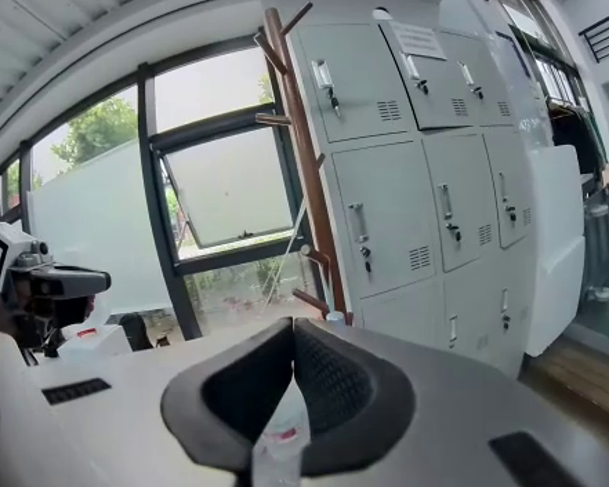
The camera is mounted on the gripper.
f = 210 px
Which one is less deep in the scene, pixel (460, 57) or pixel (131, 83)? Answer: pixel (460, 57)
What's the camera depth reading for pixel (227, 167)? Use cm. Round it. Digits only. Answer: 133
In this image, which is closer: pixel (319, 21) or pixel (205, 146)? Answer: pixel (319, 21)
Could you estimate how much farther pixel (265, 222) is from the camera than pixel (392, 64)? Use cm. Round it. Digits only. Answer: 108
